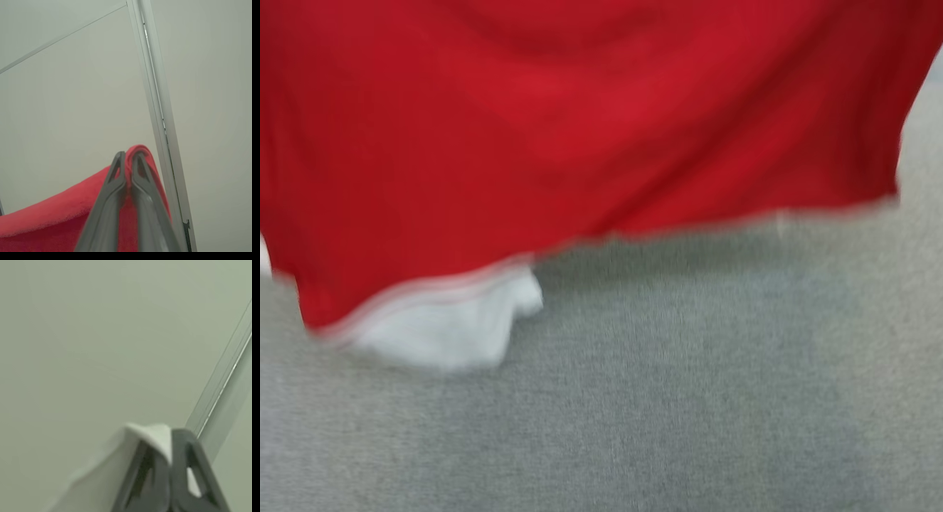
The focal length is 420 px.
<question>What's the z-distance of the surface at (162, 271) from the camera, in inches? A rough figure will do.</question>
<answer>20 in.</answer>
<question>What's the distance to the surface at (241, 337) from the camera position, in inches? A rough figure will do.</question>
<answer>21 in.</answer>
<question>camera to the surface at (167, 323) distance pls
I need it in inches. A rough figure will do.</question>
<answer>20 in.</answer>
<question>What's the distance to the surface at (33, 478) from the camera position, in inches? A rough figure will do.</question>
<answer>19 in.</answer>
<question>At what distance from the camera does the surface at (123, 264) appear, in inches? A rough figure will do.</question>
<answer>19 in.</answer>
